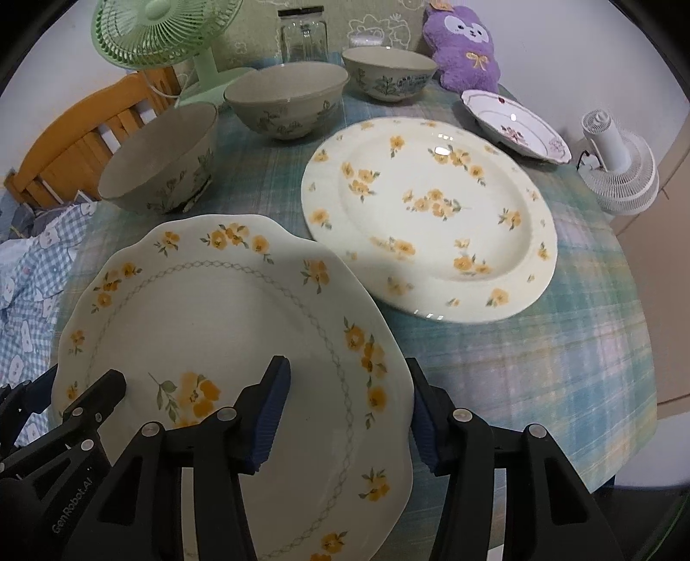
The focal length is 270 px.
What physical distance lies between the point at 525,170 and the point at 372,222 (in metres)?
0.228

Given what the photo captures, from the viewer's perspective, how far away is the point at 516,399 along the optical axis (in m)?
0.145

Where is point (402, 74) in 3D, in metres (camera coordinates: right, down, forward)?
(0.066, -0.249, 0.217)

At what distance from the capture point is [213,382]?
0.407 ft

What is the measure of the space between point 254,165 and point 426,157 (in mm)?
167

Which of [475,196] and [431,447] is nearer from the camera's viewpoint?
[431,447]

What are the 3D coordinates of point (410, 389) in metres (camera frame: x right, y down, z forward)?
(0.025, 0.035, 0.093)

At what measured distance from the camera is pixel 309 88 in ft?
0.750

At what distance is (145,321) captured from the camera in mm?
129

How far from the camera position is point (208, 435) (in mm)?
62

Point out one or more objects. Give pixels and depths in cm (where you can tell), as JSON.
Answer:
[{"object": "small pink-flowered dish", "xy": [518, 125], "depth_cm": 27.9}, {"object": "round cream flowered plate", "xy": [431, 216], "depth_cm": 19.6}, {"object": "white fan", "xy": [621, 173]}]

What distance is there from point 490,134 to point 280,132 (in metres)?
0.249

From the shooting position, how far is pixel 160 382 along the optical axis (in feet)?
0.399

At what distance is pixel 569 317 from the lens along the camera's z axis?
167 millimetres

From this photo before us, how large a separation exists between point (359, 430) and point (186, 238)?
0.135 metres

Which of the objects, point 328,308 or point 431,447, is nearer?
point 431,447

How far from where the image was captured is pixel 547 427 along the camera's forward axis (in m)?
0.134

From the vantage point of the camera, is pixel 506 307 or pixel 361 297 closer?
pixel 361 297
